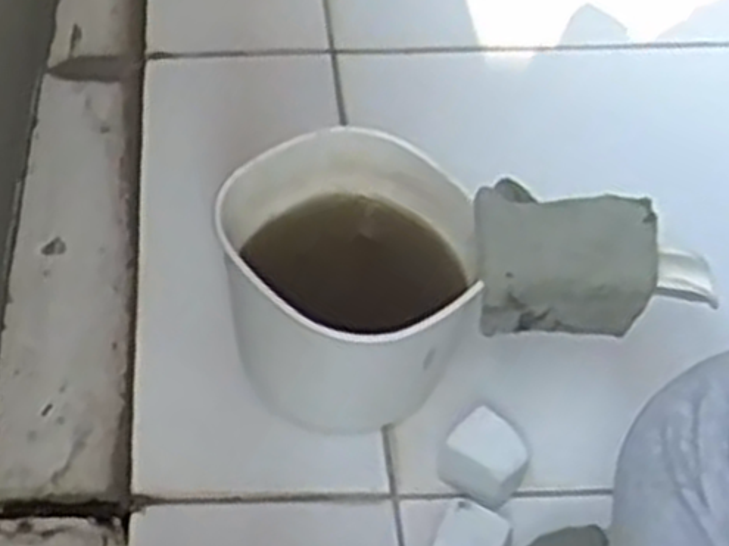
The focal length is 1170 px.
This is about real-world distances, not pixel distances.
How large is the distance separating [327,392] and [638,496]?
228mm

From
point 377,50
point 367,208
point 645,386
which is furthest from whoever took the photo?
point 377,50

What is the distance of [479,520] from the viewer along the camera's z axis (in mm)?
614

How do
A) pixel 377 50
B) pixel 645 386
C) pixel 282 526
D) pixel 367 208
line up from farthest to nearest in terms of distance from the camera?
pixel 377 50 > pixel 645 386 > pixel 367 208 > pixel 282 526

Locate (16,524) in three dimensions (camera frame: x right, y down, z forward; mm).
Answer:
(-196, 143, 649)

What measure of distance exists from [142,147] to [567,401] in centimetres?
35.6

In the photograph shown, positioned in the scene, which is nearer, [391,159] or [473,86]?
[391,159]

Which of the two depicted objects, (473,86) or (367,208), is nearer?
(367,208)

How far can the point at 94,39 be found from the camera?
36.56 inches

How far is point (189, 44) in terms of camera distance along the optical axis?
0.918 metres

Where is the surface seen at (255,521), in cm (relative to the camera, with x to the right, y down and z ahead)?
(-6.0, 13.7, 64.7)

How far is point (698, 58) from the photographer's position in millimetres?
960

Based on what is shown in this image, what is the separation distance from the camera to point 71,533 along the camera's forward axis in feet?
2.126

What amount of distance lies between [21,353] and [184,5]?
13.91 inches

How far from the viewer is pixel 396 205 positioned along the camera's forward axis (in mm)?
713

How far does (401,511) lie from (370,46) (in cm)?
42.5

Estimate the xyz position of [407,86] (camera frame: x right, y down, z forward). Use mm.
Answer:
(33, -146, 921)

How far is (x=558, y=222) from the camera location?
0.651m

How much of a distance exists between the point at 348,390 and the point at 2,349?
0.220 meters

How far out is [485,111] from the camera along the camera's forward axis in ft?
3.008

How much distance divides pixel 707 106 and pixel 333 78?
0.949 ft

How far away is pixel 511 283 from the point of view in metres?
0.635

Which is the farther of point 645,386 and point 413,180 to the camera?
point 645,386
